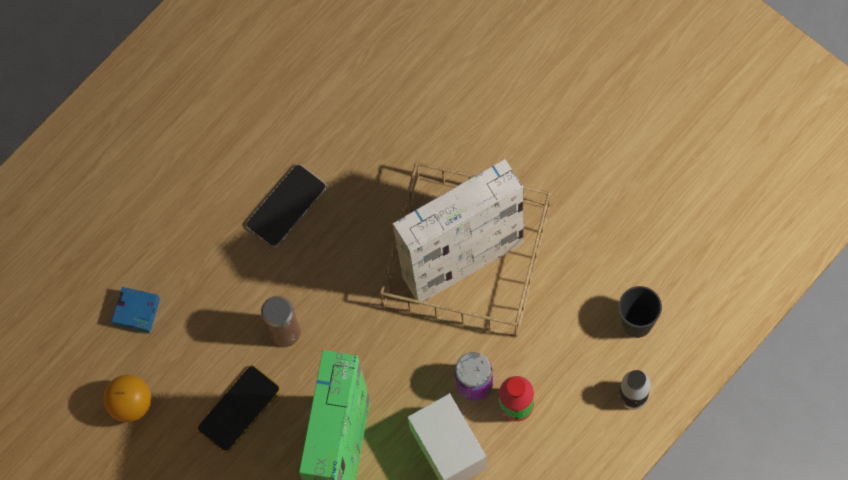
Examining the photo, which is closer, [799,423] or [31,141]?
[31,141]

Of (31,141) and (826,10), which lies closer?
(31,141)

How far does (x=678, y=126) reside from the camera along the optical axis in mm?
3884

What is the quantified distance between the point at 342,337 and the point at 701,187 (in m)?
0.664

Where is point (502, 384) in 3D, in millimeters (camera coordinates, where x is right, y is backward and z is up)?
(128, -3666, -235)

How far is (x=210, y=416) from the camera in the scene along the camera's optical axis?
3.755m

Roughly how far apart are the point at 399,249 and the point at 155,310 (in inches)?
18.13

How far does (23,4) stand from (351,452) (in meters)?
1.827

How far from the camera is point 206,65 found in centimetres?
395.9

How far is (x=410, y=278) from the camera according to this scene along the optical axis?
12.199 feet

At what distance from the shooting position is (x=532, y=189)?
148.83 inches

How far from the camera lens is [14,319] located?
3831 millimetres

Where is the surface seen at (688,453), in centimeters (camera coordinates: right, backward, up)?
(54.3, -463.0, -43.9)

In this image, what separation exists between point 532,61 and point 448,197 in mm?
480

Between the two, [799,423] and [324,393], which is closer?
[324,393]

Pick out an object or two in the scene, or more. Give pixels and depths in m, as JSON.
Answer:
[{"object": "cup", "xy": [639, 310], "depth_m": 3.781}, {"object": "bottle", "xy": [635, 389], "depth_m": 3.638}]

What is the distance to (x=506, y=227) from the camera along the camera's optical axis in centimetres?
369.4

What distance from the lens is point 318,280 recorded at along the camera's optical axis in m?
3.828
